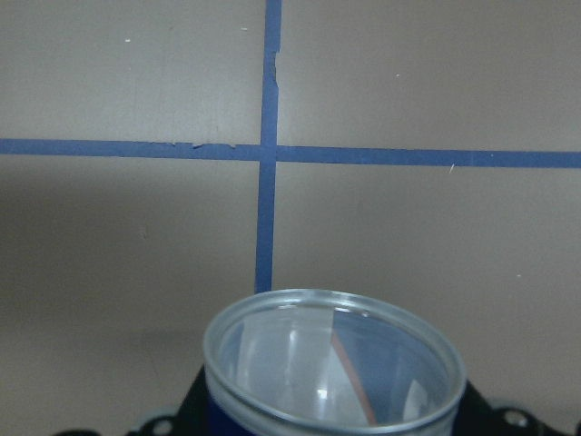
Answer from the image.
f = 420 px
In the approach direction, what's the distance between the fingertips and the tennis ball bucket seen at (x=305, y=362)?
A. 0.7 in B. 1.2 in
B. 1.2 in

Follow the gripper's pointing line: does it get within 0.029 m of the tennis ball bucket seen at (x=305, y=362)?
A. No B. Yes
B. Yes

